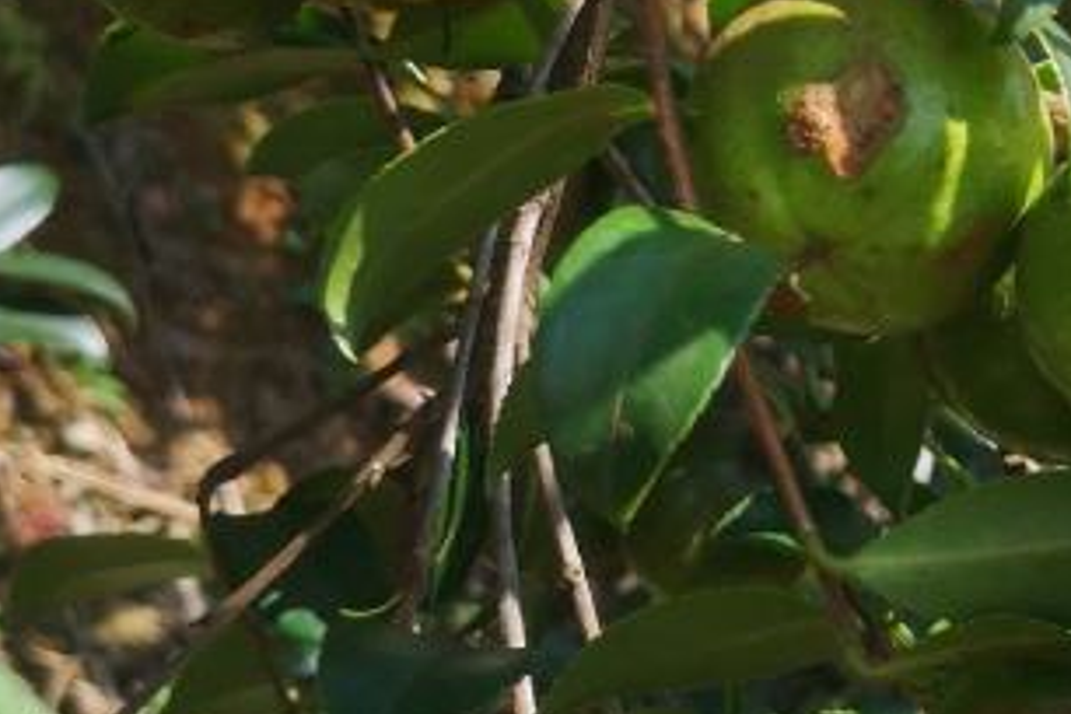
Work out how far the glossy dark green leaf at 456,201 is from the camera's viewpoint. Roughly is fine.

17 in

